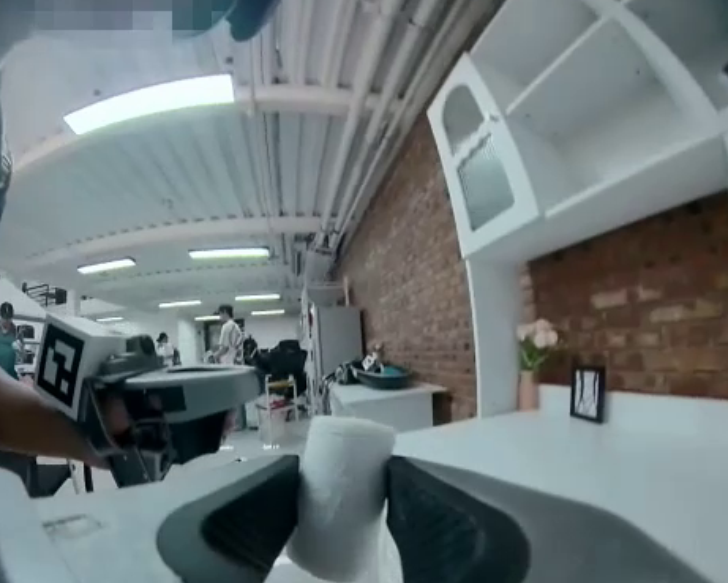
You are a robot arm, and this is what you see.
Distance of pixel [204, 330] relative to the small white cylinder at [343, 493] in m? Approximately 6.08 metres.
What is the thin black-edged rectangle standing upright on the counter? It looks like a small picture frame.
The small white cylinder at [343, 493] further away than pixel [204, 330]? No.
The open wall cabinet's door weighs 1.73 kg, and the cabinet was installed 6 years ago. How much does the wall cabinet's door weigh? The cabinet's door weighs 1.73 kg.
Give me the depth of pixel [386, 165]. I need it in m. Approximately 2.21 metres.
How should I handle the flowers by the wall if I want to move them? Hold them by the vase, keep it upright and avoid squeezing the delicate blooms.
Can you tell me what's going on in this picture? A gripper's two dark fingers hold a white roll over a white counter, in a large room with a brick wall, an open wall cabinet and a few people in the background.
